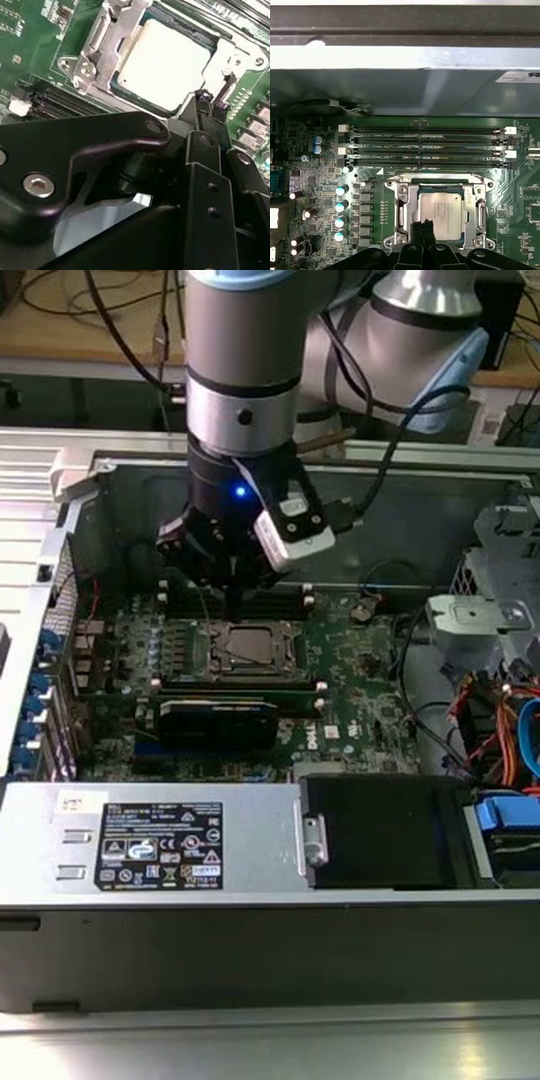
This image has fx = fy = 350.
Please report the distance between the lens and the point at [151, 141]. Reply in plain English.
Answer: I'd estimate 108 millimetres.
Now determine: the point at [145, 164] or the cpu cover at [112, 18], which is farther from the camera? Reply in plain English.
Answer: My answer is the cpu cover at [112, 18].
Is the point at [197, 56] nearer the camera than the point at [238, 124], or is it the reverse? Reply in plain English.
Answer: The point at [197, 56] is closest.
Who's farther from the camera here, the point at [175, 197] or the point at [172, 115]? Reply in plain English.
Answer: The point at [172, 115] is more distant.
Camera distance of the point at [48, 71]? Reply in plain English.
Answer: 205 millimetres from the camera.
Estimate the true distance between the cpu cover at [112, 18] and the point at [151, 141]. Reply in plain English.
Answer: 97 millimetres or so.
